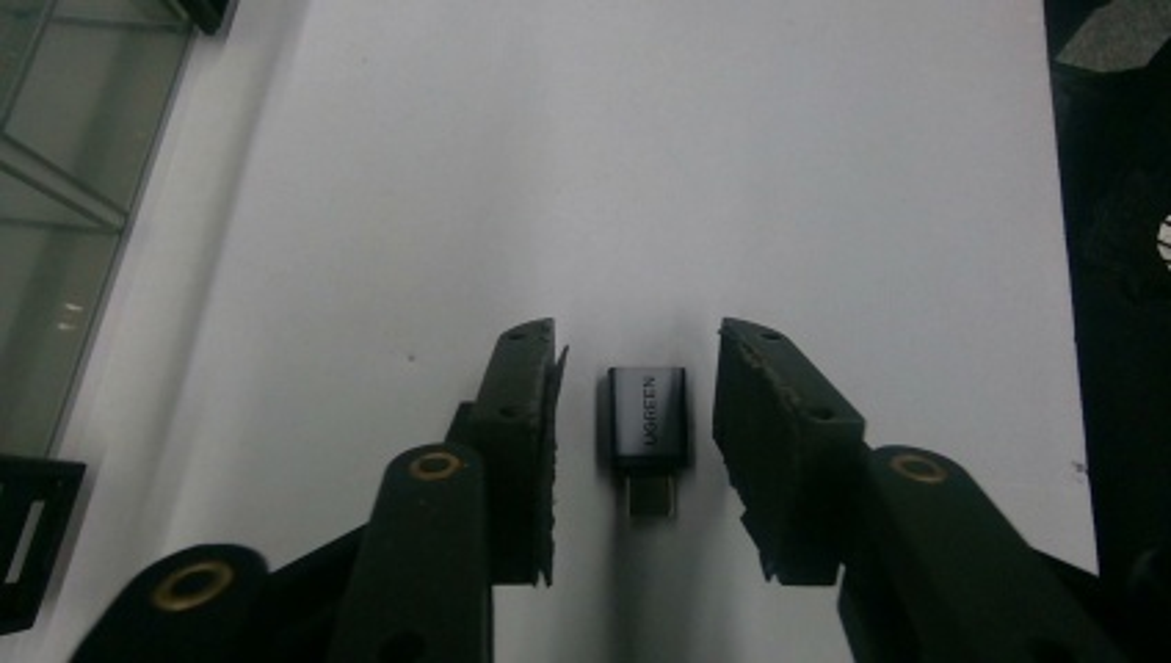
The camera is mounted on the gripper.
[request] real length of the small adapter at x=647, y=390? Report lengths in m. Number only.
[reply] 0.026
